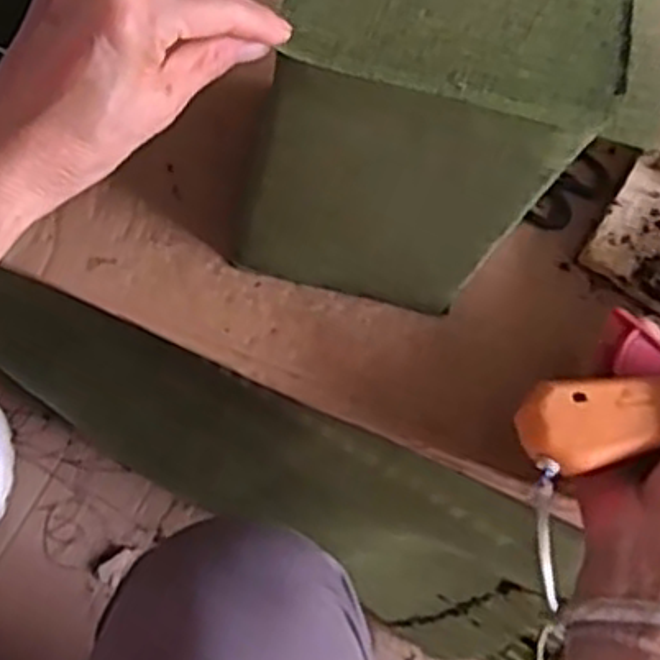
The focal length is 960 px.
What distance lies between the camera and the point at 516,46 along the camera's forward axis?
1.281ft

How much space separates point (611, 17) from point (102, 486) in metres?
0.632

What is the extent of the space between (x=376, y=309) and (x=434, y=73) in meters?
0.257

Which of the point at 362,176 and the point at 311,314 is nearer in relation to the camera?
the point at 362,176

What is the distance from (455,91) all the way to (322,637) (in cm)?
23.1

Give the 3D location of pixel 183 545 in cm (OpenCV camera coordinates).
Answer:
(-6.8, 9.6, 44.8)

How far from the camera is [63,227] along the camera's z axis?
1.935 ft

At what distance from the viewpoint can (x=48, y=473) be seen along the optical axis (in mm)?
867

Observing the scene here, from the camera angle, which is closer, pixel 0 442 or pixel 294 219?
pixel 294 219

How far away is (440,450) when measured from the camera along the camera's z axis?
0.593 m

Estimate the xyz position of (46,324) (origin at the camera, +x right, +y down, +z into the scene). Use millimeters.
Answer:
(-206, -4, 684)

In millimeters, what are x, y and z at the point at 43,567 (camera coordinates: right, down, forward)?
(-250, 204, 848)

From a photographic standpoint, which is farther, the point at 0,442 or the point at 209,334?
the point at 0,442

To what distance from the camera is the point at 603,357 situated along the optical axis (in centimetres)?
59.0

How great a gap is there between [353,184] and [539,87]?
0.126 m

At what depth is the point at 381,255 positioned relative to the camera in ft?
1.819

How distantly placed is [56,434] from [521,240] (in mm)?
467

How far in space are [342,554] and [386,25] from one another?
1.482ft

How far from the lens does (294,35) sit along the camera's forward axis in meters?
0.371

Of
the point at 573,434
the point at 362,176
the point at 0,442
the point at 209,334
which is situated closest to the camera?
the point at 362,176

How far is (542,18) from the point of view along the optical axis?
39.8cm

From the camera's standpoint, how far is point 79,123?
12.47 inches

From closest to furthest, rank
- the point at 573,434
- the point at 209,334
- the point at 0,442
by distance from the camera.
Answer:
the point at 573,434
the point at 209,334
the point at 0,442
